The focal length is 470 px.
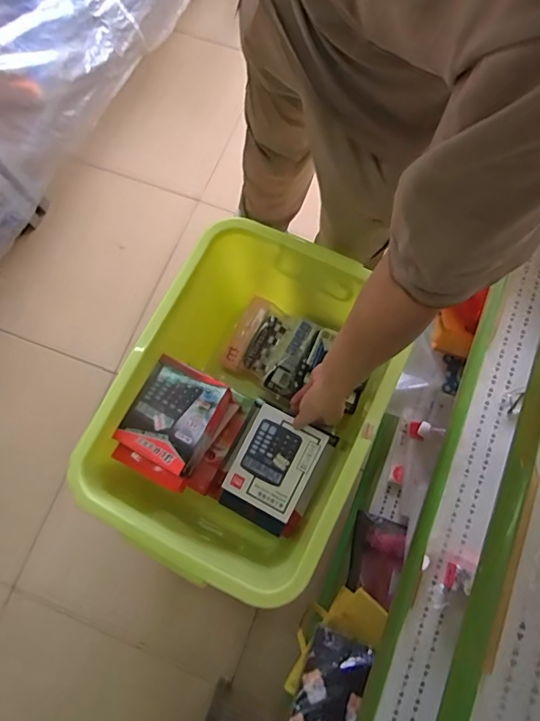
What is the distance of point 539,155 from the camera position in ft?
0.794

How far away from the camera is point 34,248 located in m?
1.445

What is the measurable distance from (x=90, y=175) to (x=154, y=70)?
1.559 ft

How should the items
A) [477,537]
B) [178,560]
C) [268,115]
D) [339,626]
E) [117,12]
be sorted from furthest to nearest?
[117,12]
[339,626]
[268,115]
[477,537]
[178,560]

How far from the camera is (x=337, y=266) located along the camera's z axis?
75.2cm

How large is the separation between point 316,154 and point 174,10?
1.410 metres

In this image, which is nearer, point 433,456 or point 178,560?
point 178,560

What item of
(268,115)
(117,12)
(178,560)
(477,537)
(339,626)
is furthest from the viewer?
(117,12)

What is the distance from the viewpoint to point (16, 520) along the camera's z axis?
132.0 centimetres

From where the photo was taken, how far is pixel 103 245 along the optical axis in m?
1.483

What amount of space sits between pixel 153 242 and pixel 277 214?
49.6 cm

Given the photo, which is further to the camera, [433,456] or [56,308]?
[56,308]

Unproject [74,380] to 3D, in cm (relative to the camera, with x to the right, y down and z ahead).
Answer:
(-58.3, 6.0, 139.5)

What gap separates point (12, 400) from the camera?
1351 mm

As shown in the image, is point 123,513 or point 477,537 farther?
point 477,537

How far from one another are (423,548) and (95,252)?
1.258 m

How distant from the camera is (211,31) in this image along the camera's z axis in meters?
1.722

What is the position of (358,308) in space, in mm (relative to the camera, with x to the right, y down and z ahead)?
(98, -58, 519)

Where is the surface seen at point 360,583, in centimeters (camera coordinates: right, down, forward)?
(19.9, 48.8, 102.6)

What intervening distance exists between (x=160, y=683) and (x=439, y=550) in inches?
31.49

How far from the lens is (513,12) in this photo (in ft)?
0.666

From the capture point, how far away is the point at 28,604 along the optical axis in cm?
122.6

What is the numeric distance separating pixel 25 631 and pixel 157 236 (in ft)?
3.825
